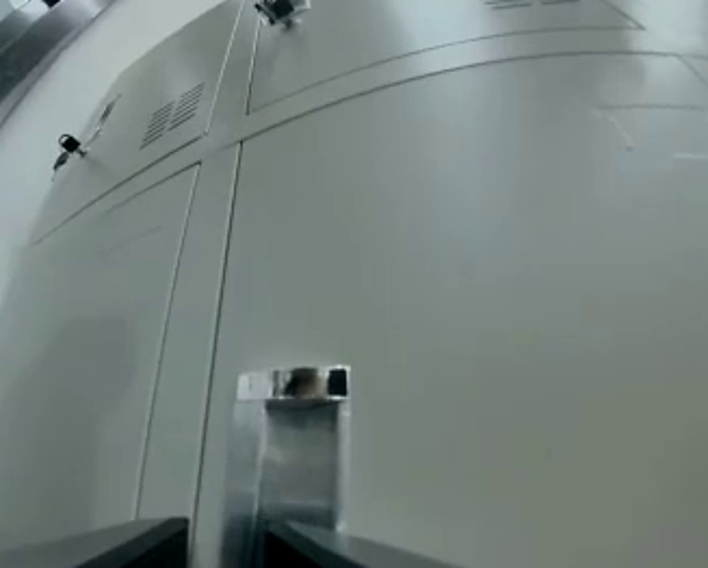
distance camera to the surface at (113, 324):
15cm
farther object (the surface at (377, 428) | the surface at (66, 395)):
the surface at (66, 395)
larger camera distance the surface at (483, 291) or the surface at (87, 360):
the surface at (87, 360)
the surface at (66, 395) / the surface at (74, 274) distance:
10cm
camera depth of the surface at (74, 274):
19cm
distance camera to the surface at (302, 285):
13cm
